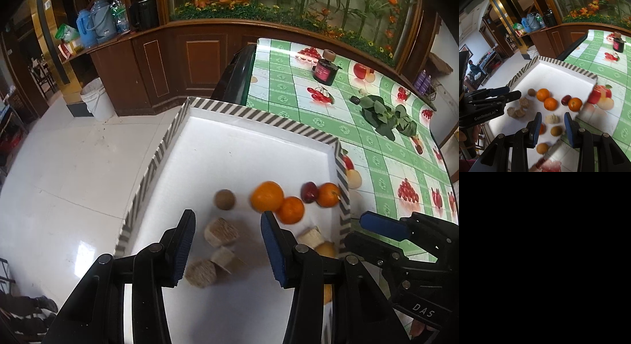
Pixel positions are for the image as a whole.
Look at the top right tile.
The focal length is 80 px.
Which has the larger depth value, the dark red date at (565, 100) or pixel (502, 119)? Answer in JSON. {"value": "pixel (502, 119)"}
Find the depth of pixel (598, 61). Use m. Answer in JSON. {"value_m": 0.236}
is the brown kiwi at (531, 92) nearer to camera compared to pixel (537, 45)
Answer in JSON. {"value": true}
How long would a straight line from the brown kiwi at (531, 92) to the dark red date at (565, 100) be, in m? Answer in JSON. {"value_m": 0.103}
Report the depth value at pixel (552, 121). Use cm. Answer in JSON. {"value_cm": 15.2}
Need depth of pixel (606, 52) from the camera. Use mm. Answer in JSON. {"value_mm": 251}
